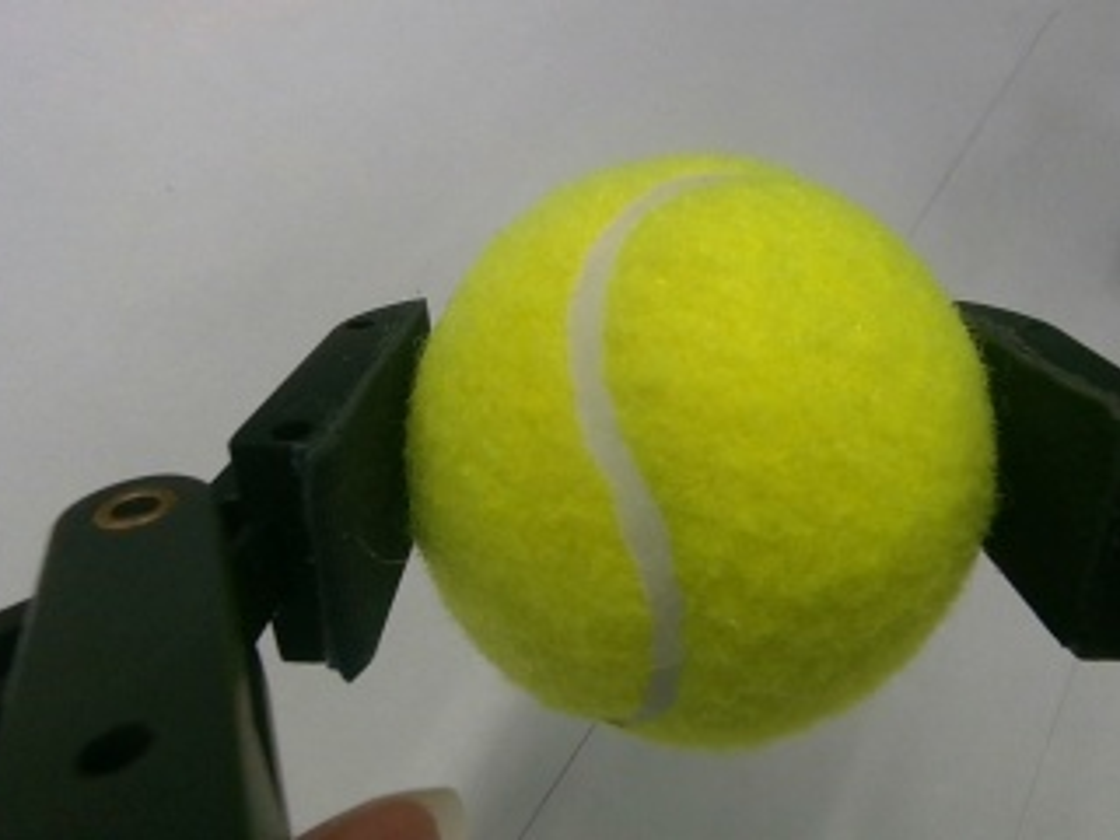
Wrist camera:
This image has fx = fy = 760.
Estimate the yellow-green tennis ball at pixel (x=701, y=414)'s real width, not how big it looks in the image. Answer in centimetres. 7
